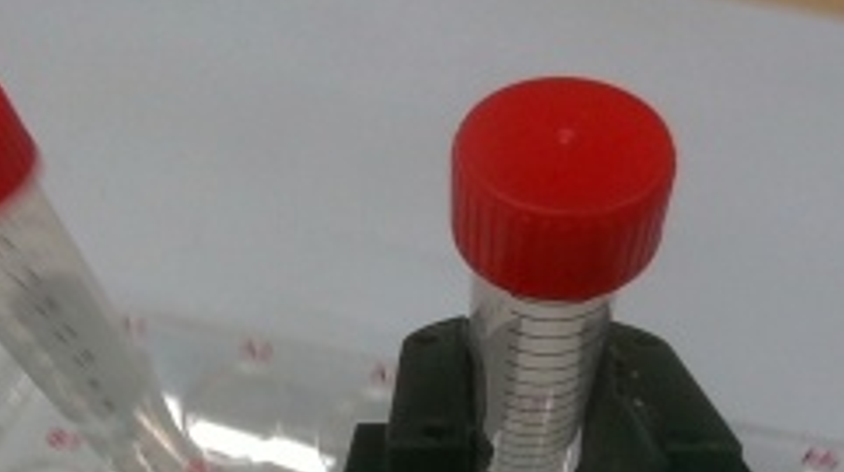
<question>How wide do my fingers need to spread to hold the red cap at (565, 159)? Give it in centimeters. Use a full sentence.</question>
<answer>Side to side, the width of the red cap at (565, 159) is about 1.6 centimeters.</answer>
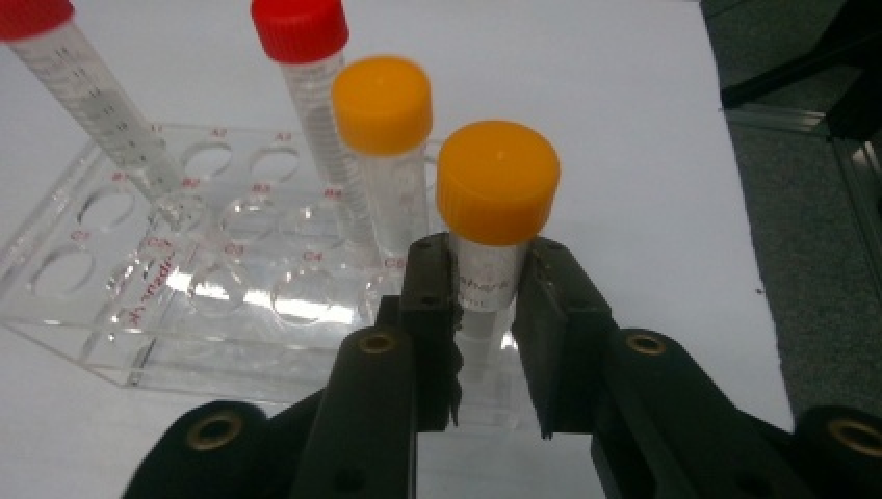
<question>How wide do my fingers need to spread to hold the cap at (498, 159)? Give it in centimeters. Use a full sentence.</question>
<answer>Side to side, the width of the cap at (498, 159) is about 1.6 centimeters.</answer>
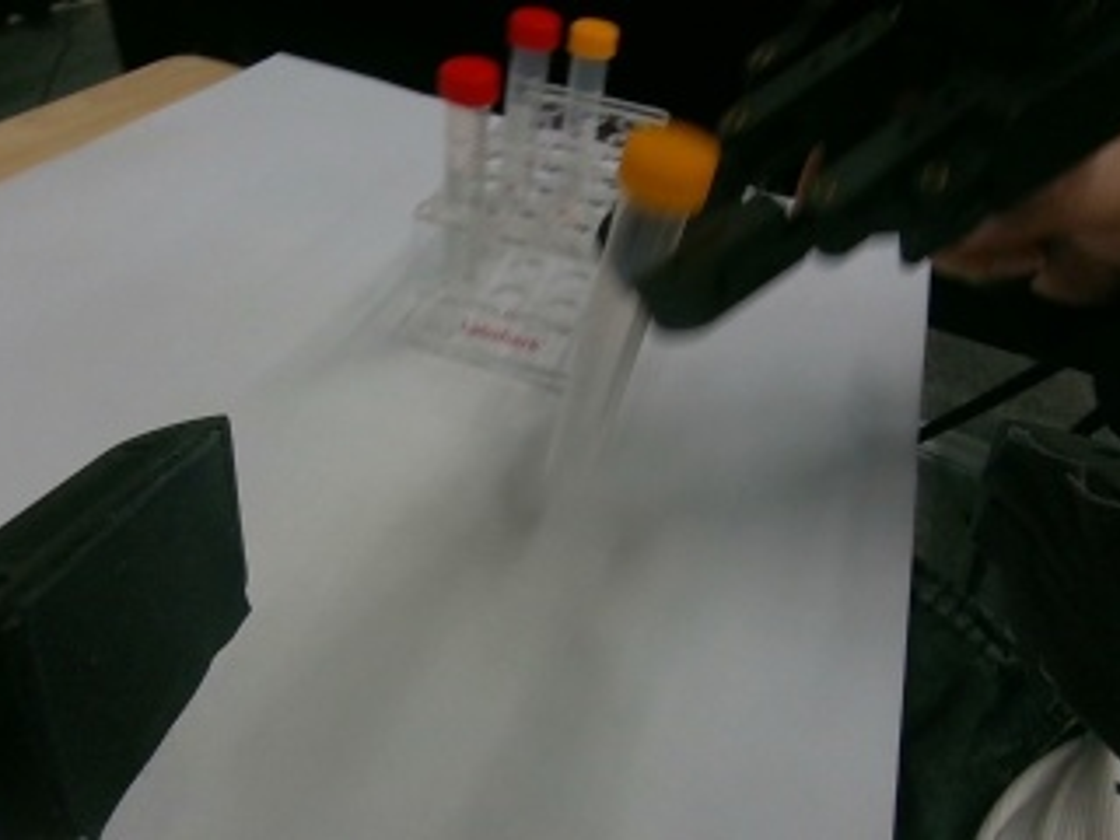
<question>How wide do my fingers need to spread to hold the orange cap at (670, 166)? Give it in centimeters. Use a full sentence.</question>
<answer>Side to side, the width of the orange cap at (670, 166) is about 2.1 centimeters.</answer>
